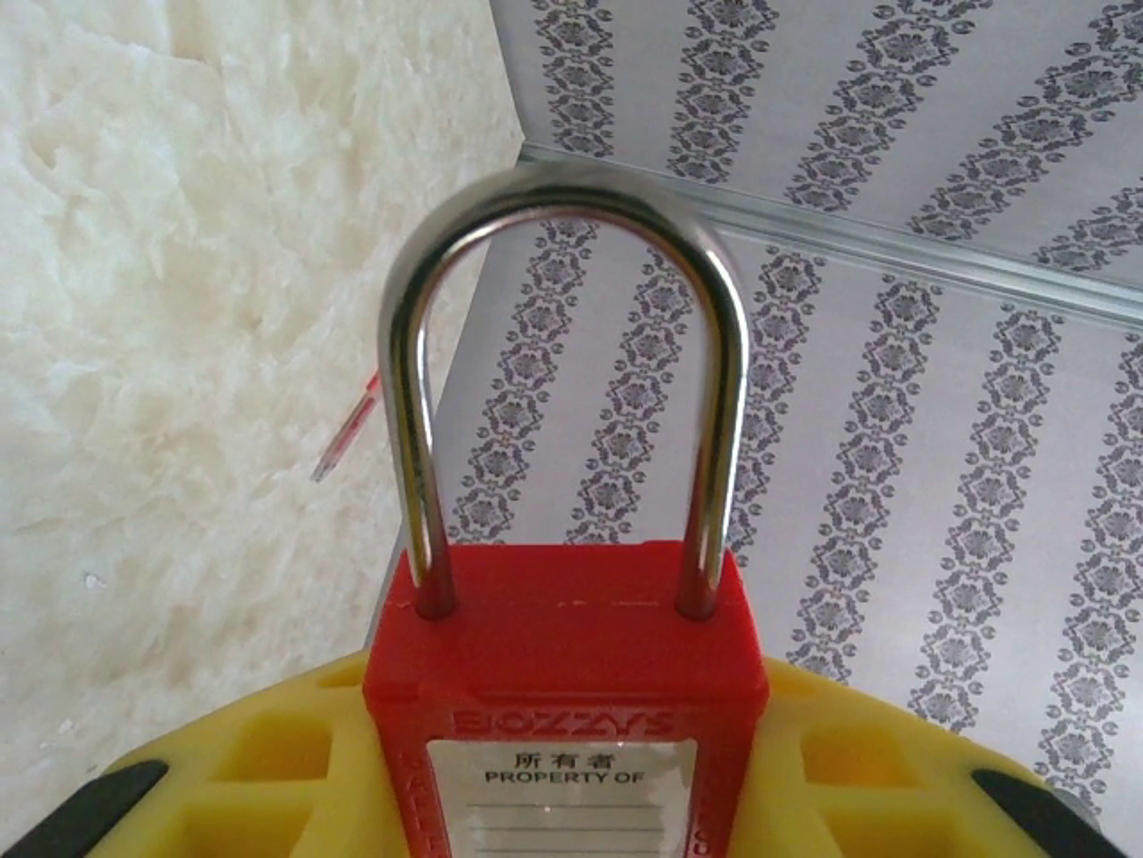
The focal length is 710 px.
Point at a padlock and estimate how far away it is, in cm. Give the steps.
Pixel: (565, 705)
Edges: (404, 512), (727, 512)
Span in the image = 727 − 404 = 323 px
True span ≈ 3.2 cm
Distance = focal length × true span ÷ span in the image = 710 × 3.2 ÷ 323 = 7.0 cm
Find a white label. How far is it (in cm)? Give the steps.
Pixel: (525, 799)
Edges: (440, 799), (688, 799)
Span in the image = 688 − 440 = 248 px
True span ≈ 2.6 cm
Distance = focal length × true span ÷ span in the image = 710 × 2.6 ÷ 248 = 7.4 cm
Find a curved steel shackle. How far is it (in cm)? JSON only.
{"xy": [522, 195], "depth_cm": 5.6}
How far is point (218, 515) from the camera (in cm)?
40.7
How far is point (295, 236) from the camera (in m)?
0.404
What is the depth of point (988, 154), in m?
0.617
